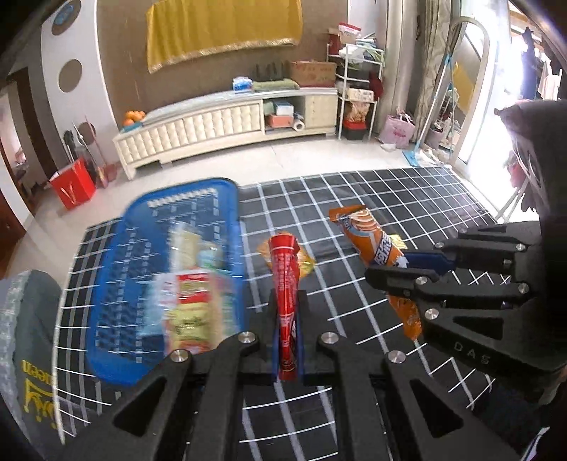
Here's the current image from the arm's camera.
1. Depth to the long cream media cabinet at (226, 124), please. (in centimetres)
It's about 136cm away.
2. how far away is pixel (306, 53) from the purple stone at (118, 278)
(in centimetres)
I can't see the purple stone here.
3. What's the spatial distance between pixel (295, 397) and pixel (443, 160)? (in centimetres)
Roughly 212cm.
